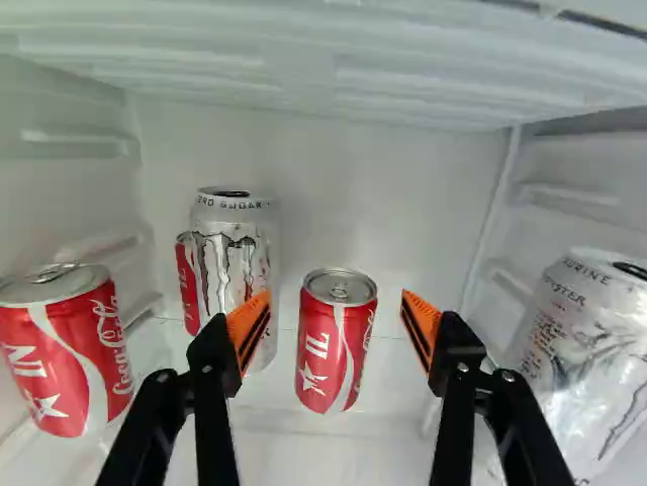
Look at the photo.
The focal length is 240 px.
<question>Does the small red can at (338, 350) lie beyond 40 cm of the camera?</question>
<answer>no</answer>
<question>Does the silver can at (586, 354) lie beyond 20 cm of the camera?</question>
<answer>no</answer>
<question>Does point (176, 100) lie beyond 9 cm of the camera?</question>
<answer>yes</answer>
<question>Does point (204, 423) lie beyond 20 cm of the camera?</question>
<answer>no</answer>
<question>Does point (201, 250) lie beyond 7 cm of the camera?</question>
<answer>yes</answer>
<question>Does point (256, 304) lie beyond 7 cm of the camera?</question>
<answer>yes</answer>
